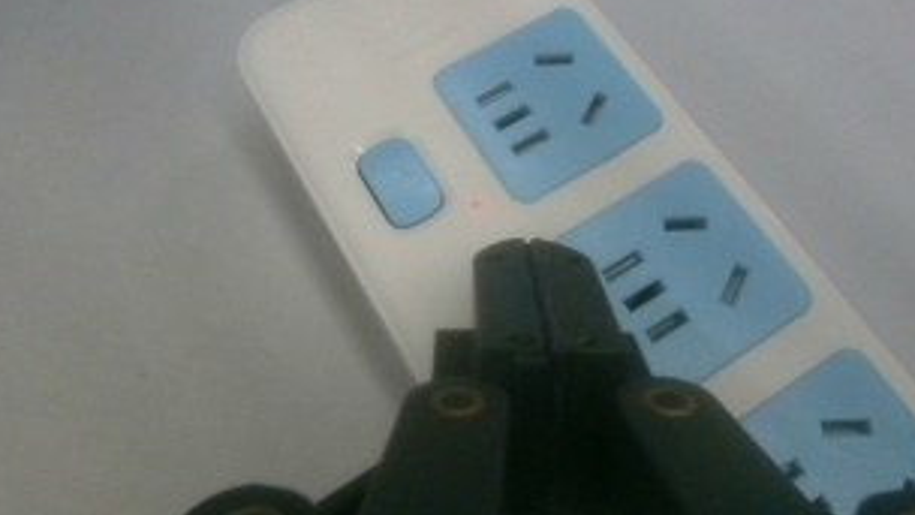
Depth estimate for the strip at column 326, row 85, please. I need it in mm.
130 millimeters from the camera.

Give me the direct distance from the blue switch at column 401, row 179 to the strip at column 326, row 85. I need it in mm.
The distance is about 26 millimeters.

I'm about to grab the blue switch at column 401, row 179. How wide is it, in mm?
Approximately 12 millimeters.

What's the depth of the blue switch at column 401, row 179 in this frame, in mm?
It's about 122 millimeters away.

